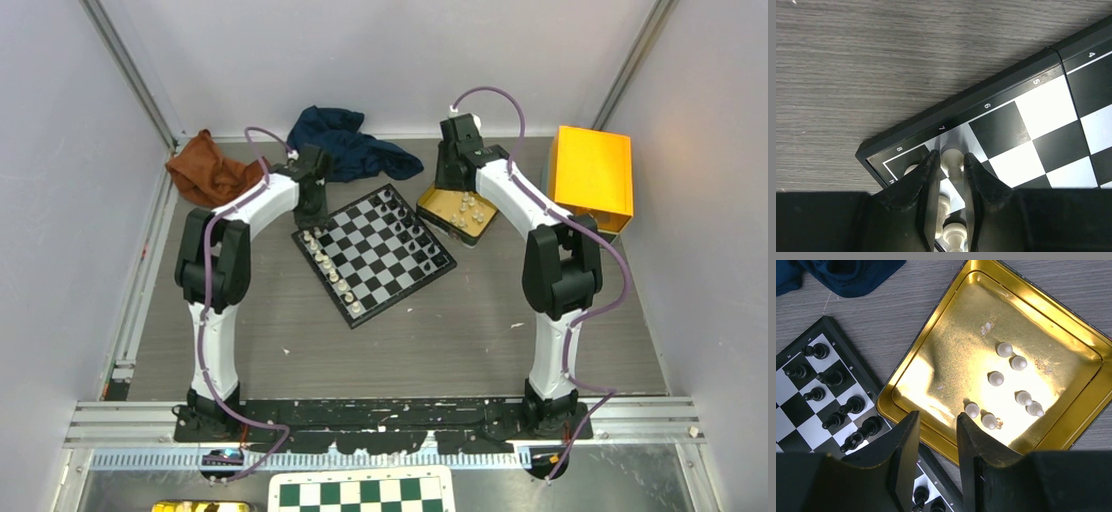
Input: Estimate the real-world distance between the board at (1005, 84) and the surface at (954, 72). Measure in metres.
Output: 0.034 metres
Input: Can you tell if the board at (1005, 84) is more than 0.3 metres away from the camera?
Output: Nope
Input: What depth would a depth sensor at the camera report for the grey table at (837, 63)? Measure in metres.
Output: 0.143 metres
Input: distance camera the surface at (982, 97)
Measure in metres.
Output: 0.135 metres
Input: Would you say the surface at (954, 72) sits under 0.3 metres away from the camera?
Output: Yep
